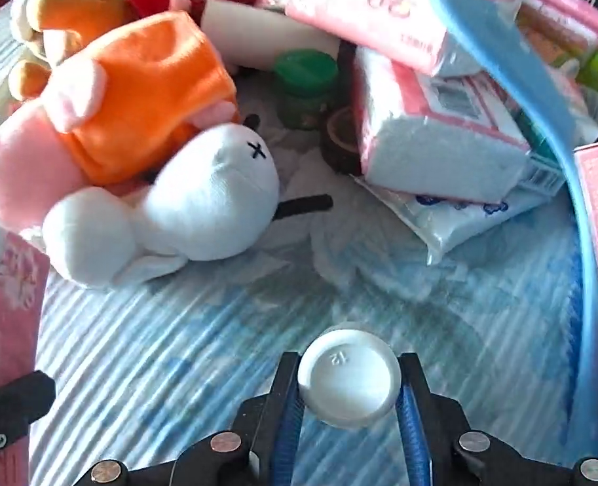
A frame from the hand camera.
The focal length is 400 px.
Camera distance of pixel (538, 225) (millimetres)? 231
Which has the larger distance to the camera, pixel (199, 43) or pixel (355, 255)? pixel (355, 255)
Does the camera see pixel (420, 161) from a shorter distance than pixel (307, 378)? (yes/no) no
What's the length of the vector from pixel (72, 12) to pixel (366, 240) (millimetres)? 259
